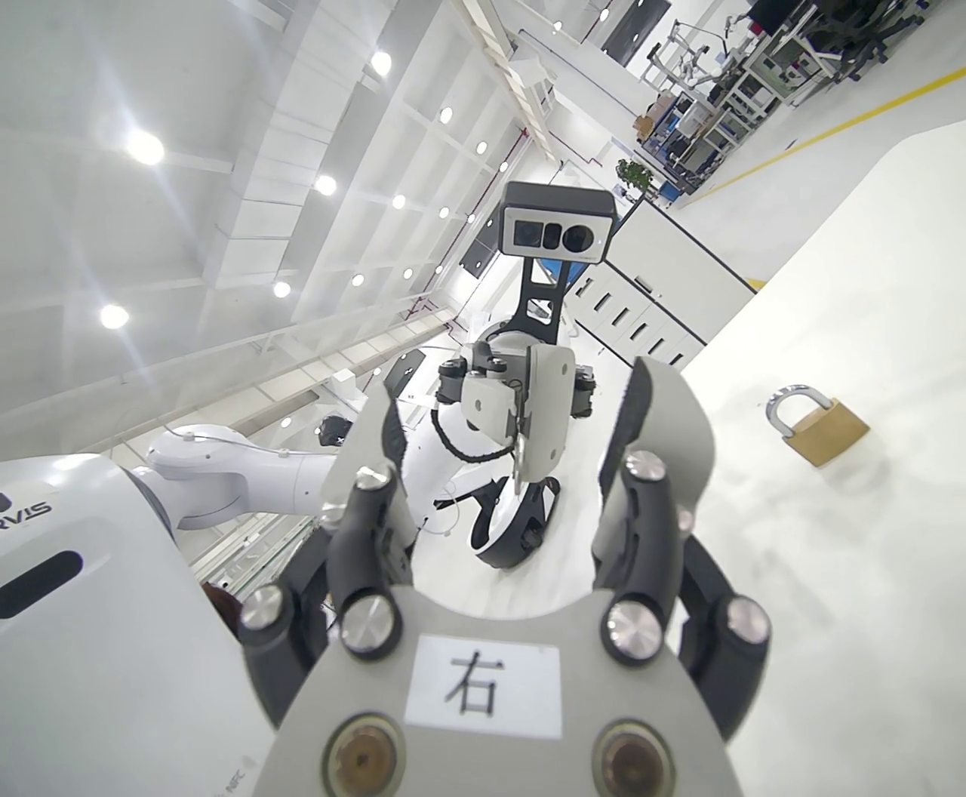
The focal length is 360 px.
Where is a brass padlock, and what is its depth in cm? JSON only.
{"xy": [830, 430], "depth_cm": 23.6}
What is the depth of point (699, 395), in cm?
45.7
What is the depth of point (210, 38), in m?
2.163
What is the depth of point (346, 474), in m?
0.092
